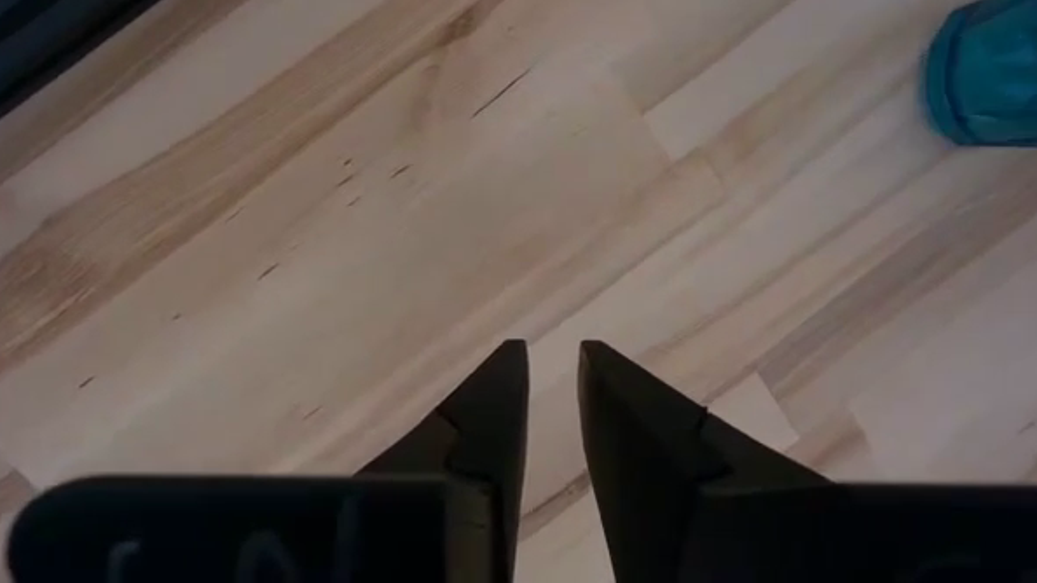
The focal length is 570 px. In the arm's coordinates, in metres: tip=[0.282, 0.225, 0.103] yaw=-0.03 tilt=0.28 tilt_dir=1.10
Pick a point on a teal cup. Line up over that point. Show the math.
Teal cup: pixel (999, 74)
Going straight down, the gripper lands at: (499, 295)
Gap right in the image ≈ 0.183 m
Gap up in the image ≈ 0.083 m
Image right, in the arm's axes = (cos(yaw), sin(yaw)) = (cos(-0.03), sin(-0.03)) = (1.000, -0.030)
Image up, in the arm's axes = (-sin(yaw), cos(yaw)) = (0.030, 1.000)
Move = gap right · image right + gap up · image up = 0.183 · (1.000, -0.030) + 0.083 · (0.030, 1.000) = (0.185, 0.078) m
Goal = tip + move = (0.282, 0.225) + (0.185, 0.078) = (0.467, 0.303) m
Distance to move = √(0.185² + 0.078²) = 0.201 m
Lined up already (within 0.02 m)? 0.201 ≥ 0.02, so no
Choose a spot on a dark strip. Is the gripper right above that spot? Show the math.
Dark strip: pixel (51, 34)
Going straight down, the gripper lands at: (499, 295)
Gap right in the image ≈ -0.144 m
Gap up in the image ≈ 0.089 m
Image right, in the arm's axes = (cos(yaw), sin(yaw)) = (cos(-0.03), sin(-0.03)) = (1.000, -0.030)
Image up, in the arm's axes = (-sin(yaw), cos(yaw)) = (0.030, 1.000)
Move = gap right · image right + gap up · image up = -0.144 · (1.000, -0.030) + 0.089 · (0.030, 1.000) = (-0.141, 0.093) m
Goal = tip + move = (0.282, 0.225) + (-0.141, 0.093) = (0.141, 0.318) m
Distance to move = √((-0.141)² + 0.093²) = 0.169 m
Lined up (within 0.02 m)? 0.169 ≥ 0.02, so no
